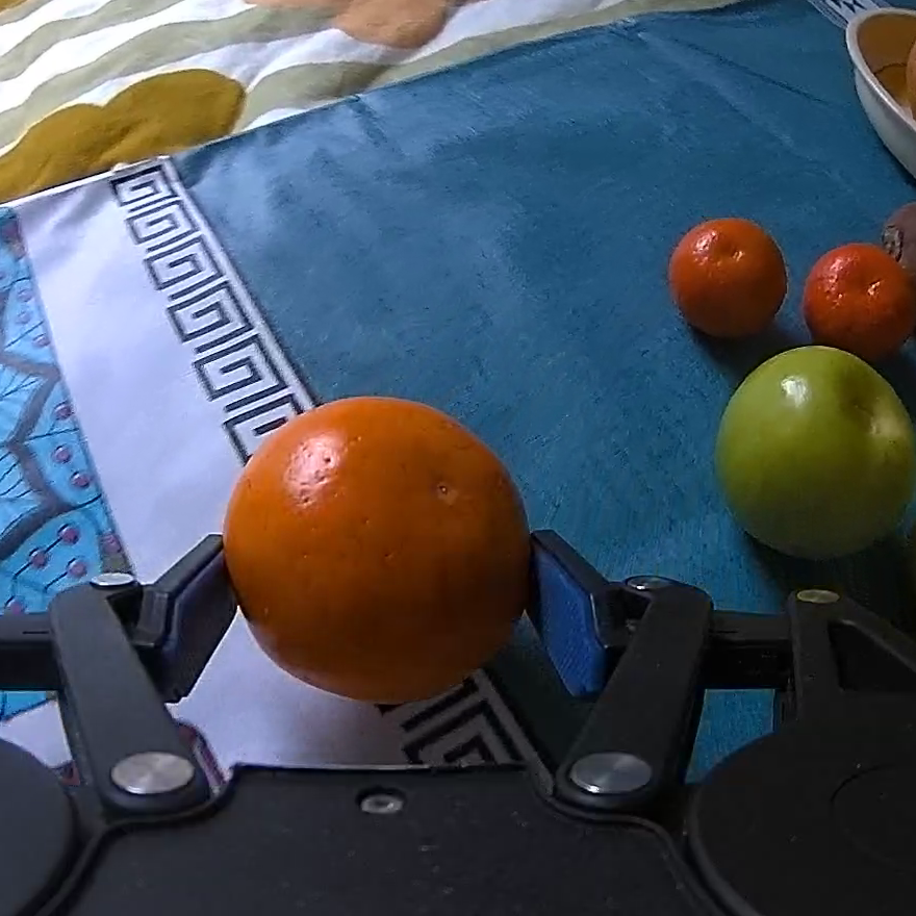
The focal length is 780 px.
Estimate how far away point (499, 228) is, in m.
0.261
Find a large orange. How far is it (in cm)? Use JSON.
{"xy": [375, 533], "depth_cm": 12.6}
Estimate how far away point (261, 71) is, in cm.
67.3
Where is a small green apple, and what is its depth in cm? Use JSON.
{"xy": [814, 453], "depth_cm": 15.2}
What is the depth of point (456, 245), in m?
0.257
